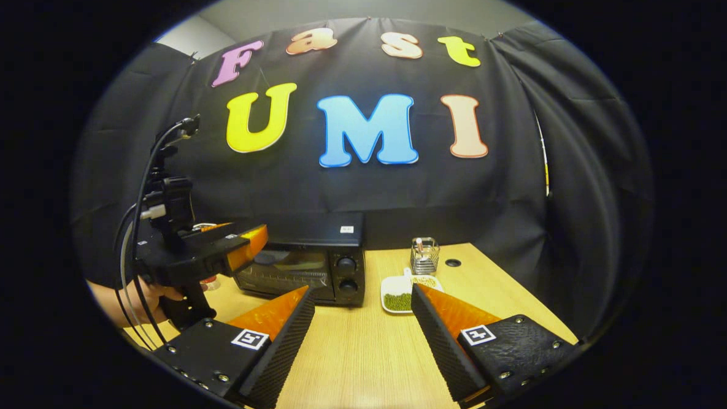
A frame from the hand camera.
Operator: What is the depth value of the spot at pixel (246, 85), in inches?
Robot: Around 23.4 in
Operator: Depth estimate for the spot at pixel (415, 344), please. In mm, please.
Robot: Around 259 mm
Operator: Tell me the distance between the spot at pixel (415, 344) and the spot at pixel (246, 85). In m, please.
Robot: Around 1.128 m
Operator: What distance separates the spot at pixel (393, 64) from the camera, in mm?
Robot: Around 591 mm
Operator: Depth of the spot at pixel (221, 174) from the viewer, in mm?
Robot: Around 652 mm
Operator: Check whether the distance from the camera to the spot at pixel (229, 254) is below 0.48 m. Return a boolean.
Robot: True
